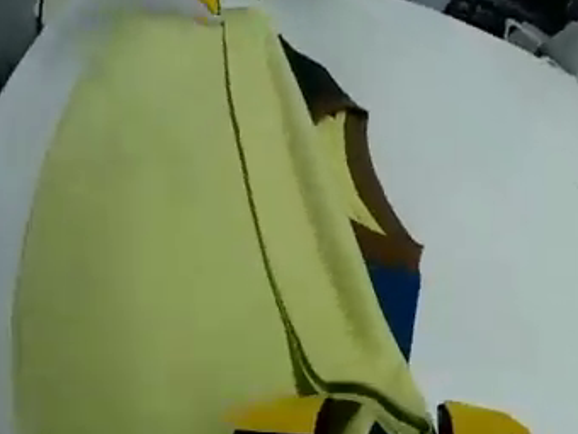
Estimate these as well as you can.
Tell me the distance from the viewpoint to the garment @ (153,239). [centimetres] Number only.

16.3

How far back from the lens is the spot at (102,285), in centimetres? Number only.

14.3

What's the depth to the template @ (383,281), in centimetres? Number only.

17.7

The spot at (271,102) and the spot at (481,342): which is further from the camera?

spot at (271,102)

Tell me how far into the scene the spot at (458,366) sits, measured from the camera. [centimetres] Number only.

15.7

the depth at the spot at (548,342), in centimetres? Number only.

17.7

How far away from the viewer does the spot at (184,337) sit, in centimetres? Number only.

13.9

